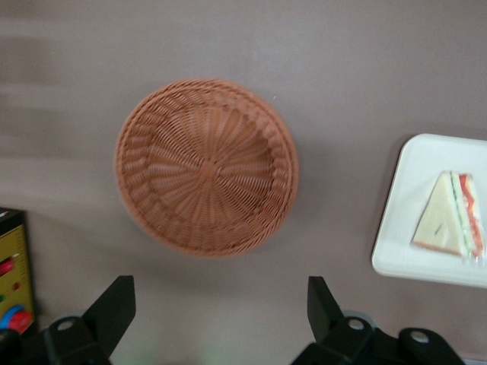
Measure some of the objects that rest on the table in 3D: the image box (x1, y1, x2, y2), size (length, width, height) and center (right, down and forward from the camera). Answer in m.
1. brown wicker basket: [116, 79, 298, 256]; [0.283, 0.282, 0.057]; [-0.058, -0.018, 0.495] m

